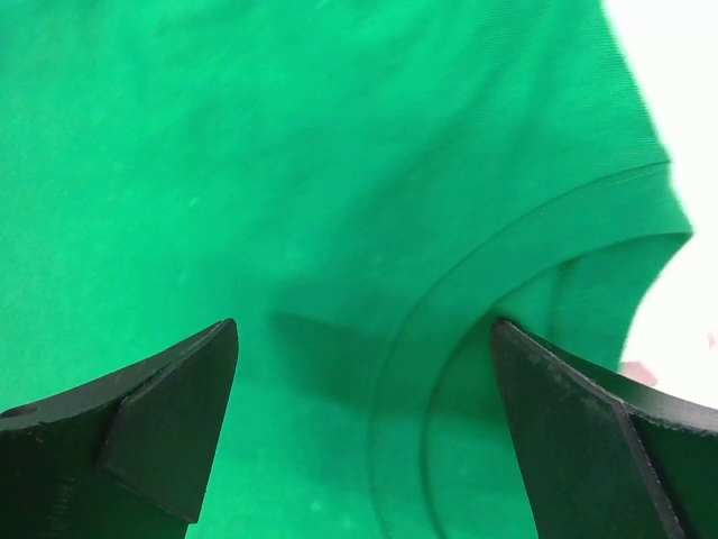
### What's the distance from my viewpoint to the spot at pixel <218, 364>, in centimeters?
13cm

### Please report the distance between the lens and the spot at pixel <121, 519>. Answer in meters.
0.08m

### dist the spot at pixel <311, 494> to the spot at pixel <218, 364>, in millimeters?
77mm

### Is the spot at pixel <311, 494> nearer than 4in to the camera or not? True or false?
false

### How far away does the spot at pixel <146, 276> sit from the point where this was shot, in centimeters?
17cm

